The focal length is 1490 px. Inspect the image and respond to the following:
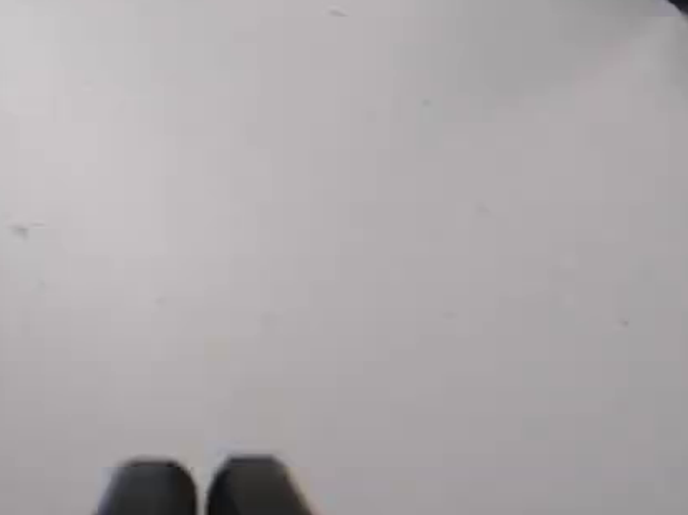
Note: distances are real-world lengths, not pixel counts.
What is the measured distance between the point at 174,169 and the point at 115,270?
25mm

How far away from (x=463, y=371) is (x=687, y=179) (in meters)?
0.074

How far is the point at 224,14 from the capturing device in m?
0.317

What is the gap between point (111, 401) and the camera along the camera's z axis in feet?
0.947

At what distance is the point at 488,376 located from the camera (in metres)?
0.319

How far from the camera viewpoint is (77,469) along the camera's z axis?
283mm

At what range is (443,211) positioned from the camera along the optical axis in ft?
1.067

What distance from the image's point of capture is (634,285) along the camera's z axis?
338 millimetres

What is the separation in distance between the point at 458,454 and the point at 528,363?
0.026 m

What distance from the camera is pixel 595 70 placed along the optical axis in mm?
348

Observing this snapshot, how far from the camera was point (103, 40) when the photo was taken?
0.306 metres

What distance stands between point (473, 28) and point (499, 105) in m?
0.018

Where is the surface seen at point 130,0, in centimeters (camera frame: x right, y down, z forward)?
(-4.5, -5.4, 31.0)

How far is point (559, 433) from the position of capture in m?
0.323

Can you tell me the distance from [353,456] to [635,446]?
0.211ft

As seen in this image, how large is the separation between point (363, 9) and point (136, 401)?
0.102 m

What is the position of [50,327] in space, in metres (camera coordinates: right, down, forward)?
(-0.057, 0.014, 0.288)

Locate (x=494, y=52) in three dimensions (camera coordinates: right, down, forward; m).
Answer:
(0.034, -0.046, 0.339)
